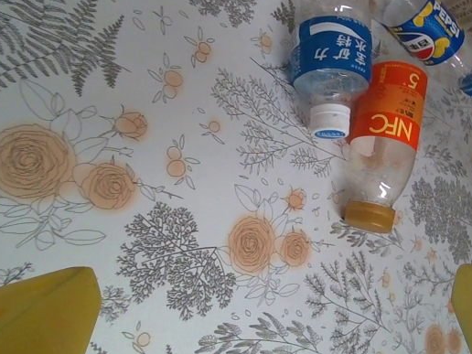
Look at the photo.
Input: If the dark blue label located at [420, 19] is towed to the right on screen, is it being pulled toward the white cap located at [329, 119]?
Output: no
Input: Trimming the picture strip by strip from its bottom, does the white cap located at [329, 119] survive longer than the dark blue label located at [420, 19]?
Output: no
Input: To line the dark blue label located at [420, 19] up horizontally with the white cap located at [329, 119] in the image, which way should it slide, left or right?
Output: left
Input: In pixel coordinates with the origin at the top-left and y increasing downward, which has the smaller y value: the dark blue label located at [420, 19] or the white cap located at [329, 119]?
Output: the dark blue label
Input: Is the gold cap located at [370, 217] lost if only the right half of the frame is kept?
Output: no
